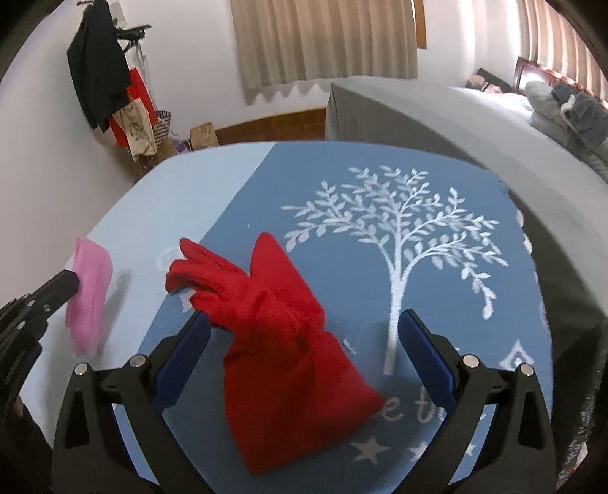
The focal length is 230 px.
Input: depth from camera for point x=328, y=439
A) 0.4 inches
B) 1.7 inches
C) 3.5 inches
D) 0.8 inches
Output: C) 3.5 inches
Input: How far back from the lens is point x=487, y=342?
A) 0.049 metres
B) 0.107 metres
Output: B) 0.107 metres
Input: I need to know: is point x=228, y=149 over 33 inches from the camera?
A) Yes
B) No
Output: B) No
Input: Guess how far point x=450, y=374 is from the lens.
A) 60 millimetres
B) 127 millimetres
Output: A) 60 millimetres
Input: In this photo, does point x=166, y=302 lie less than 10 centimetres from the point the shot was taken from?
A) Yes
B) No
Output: B) No
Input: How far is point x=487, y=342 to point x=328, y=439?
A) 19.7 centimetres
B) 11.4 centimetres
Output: B) 11.4 centimetres
